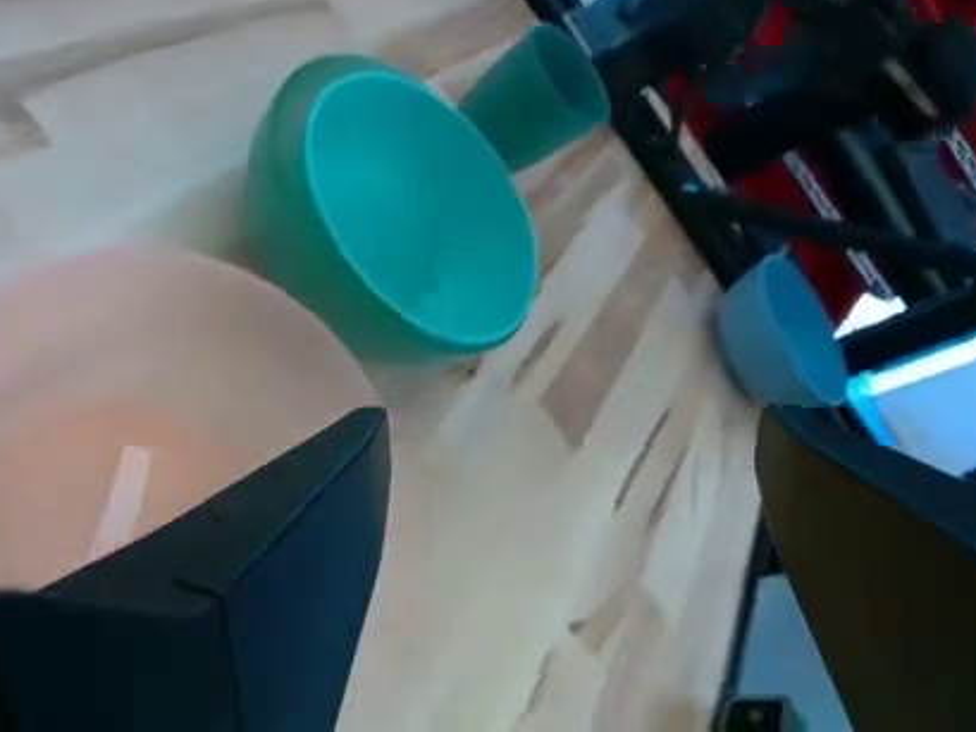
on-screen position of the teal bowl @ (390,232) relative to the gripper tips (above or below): above
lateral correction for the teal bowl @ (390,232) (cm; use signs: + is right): -6.5
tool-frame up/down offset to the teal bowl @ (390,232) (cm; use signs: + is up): -5.4
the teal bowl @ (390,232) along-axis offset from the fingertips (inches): 13.2
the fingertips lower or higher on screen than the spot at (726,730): higher
